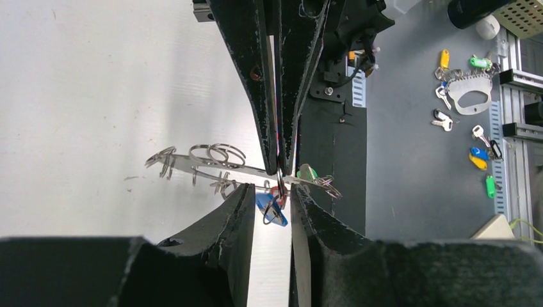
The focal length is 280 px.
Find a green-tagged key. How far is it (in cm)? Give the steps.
Pixel: (491, 183)
Edges: (489, 174), (492, 198)
Span in pixels = √((492 - 489)² + (198 - 174)²) = 24 px
Actual span ≈ 5.1 cm
Distance from the camera = focal length · actual span / span in pixels = 280 · 5.1 / 24 = 59.5 cm
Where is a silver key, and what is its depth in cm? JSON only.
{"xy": [440, 91], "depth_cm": 57.1}
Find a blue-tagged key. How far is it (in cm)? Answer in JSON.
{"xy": [479, 153], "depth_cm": 58.9}
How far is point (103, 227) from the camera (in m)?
0.347
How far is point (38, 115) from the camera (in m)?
0.338
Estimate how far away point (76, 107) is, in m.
0.352
